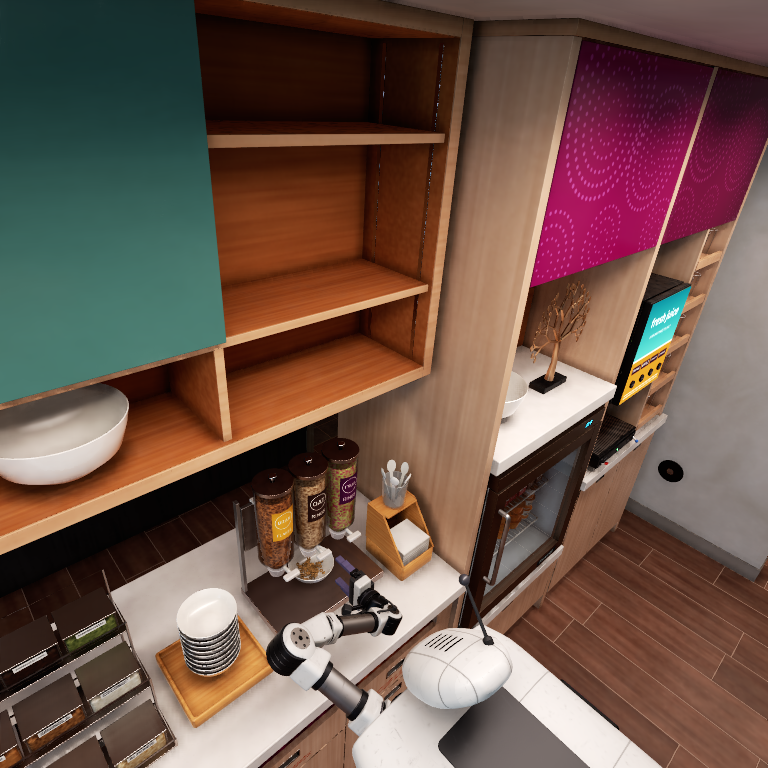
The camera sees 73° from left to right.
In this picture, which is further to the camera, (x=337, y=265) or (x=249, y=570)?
(x=249, y=570)

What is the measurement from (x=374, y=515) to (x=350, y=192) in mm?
1076

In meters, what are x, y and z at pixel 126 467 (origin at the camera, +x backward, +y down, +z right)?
(-1.131, 0.181, -0.558)

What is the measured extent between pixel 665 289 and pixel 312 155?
1.592 m

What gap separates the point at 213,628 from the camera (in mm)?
1426

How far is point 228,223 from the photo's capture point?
52.29 inches

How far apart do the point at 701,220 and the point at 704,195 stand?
12.4 cm

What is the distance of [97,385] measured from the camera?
1.187 meters

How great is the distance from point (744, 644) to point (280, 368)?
2901mm

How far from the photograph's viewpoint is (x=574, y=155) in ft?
4.155

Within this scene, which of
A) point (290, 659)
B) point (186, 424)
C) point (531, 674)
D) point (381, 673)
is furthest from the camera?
point (381, 673)

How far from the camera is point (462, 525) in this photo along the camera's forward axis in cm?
181.5

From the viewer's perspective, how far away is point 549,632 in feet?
9.034

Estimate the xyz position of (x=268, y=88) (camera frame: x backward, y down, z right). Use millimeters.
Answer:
(-1258, -712, -278)

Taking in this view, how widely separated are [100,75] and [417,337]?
1037 mm

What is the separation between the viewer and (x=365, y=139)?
1.155 meters

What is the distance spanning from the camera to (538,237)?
130.7 cm

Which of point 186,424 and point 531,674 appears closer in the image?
point 531,674

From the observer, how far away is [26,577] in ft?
9.106

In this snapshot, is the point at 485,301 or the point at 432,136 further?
the point at 485,301

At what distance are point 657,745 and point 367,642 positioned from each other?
1622 mm

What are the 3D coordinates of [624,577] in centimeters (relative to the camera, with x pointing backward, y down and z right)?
(-310.4, 115.0, 143.0)

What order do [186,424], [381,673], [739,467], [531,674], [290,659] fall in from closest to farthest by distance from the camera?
[531,674]
[290,659]
[186,424]
[381,673]
[739,467]
